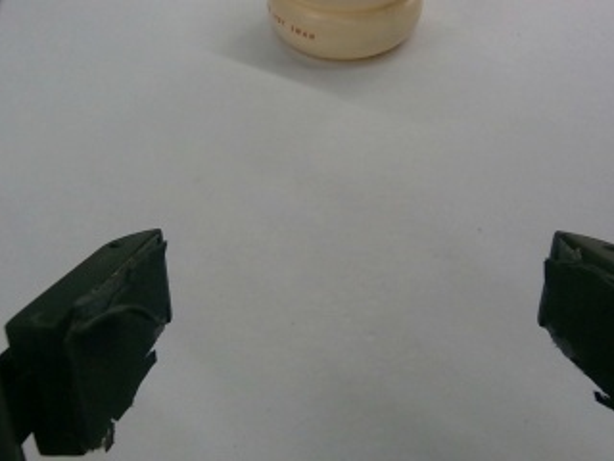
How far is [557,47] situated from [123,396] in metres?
0.317

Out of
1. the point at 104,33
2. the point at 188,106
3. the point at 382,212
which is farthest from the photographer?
the point at 104,33

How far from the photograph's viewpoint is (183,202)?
209mm

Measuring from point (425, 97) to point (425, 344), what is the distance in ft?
0.498

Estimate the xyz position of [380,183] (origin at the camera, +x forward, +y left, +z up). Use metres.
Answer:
(0.210, -0.037, 0.024)

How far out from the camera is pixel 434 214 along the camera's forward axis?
0.650 ft

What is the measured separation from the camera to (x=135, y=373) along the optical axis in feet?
0.248

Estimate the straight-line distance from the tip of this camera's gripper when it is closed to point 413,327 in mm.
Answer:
72

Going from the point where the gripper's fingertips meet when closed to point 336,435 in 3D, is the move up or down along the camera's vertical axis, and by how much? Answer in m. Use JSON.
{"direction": "down", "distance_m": 0.066}

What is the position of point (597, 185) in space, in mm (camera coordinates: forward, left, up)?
(204, -145, 22)

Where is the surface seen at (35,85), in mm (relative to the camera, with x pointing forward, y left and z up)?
(270, 175, 93)

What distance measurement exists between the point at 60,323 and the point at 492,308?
0.517 feet

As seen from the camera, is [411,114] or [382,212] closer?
[382,212]

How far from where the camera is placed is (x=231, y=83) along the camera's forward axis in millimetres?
262

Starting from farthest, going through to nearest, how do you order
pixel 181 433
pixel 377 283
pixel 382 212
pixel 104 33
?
pixel 104 33 > pixel 382 212 > pixel 377 283 > pixel 181 433

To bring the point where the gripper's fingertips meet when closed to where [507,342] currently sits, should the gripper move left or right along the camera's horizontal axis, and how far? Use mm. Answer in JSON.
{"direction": "right", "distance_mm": 68}

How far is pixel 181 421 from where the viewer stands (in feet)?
0.498

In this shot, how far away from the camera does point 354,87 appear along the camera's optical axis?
25.4 centimetres

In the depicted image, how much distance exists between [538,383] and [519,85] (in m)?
0.179

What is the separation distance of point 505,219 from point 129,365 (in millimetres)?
176

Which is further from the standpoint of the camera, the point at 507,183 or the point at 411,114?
the point at 411,114

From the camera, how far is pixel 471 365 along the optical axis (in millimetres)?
158

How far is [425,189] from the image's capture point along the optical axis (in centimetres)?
20.7

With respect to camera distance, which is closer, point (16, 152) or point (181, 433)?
point (181, 433)

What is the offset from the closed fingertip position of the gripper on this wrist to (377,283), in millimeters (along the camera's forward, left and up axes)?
(67, -19, -16)

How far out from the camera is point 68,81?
27.1 cm

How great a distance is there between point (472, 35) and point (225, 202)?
0.680 ft
